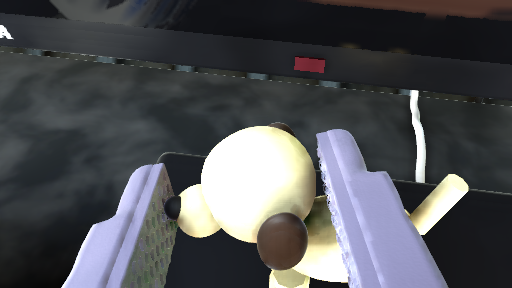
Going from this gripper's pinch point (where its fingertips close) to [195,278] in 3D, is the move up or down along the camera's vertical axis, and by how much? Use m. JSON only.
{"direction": "down", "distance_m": 0.051}

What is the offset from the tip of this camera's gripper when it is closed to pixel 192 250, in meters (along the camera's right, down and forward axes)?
(-0.027, 0.041, 0.077)

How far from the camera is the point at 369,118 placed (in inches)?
14.87

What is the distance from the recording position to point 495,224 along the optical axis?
24.7 centimetres

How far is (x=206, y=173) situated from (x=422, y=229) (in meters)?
0.070

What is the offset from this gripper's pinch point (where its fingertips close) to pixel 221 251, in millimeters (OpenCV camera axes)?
(-13, 41, 77)

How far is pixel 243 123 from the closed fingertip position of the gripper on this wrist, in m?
0.217

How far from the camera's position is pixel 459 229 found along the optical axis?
9.58 inches

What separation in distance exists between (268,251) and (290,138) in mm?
32

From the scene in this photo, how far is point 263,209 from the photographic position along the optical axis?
12.6cm

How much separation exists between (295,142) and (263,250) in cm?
3.1

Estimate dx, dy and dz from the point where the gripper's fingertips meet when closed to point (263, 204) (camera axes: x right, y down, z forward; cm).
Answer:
(0.5, 0.6, -2.7)

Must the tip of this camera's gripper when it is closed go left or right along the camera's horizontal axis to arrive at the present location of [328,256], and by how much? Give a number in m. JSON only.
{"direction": "right", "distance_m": 0.025}

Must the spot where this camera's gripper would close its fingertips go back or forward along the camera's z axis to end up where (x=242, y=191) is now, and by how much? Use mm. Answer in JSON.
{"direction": "back", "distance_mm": 27}

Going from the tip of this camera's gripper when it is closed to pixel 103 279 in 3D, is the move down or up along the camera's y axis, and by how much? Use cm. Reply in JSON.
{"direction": "down", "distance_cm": 1.9}

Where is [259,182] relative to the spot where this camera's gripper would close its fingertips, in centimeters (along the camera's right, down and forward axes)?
(0.4, 0.0, -2.8)

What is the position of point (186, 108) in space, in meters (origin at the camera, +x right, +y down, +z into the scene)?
(-0.055, -0.028, 0.380)

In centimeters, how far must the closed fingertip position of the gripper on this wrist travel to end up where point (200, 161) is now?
12.5

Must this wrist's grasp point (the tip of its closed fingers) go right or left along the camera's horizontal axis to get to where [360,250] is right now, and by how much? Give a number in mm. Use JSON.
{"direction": "right", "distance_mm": 24}

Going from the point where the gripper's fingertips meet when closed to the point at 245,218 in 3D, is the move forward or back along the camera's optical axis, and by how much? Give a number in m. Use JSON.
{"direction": "back", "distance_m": 0.025}
